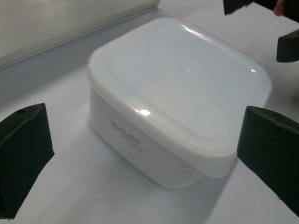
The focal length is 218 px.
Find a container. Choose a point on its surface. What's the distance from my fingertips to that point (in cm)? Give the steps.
Where the fingertips would meet: at (149, 124), depth ≈ 11.2 cm
Container: at (178, 95), depth ≈ 13.8 cm
Ahead = object depth - fingertip depth = 13.8 - 11.2 = 2.6 cm
Right of the fingertips ≈ 2.1 cm
Down from the fingertips ≈ -1.8 cm
Total distance = √(ahead² + right² + down²) = √(2.6² + 2.1² + (-1.8)²) = 3.8 cm
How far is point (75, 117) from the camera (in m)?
0.191
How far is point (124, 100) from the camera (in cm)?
12.7
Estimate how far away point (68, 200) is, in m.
0.148
